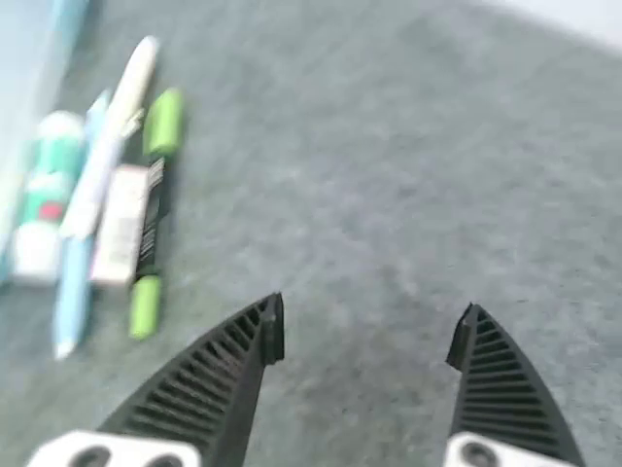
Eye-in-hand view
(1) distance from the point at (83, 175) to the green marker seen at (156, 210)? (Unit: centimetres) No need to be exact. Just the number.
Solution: 4
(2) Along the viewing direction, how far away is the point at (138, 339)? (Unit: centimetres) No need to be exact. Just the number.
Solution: 20
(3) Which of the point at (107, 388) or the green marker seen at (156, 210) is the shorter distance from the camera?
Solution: point at (107, 388)
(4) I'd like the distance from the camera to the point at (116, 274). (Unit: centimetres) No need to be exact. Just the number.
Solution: 21
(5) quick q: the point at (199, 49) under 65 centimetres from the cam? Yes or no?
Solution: yes
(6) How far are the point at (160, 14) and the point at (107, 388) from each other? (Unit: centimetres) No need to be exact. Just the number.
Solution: 23
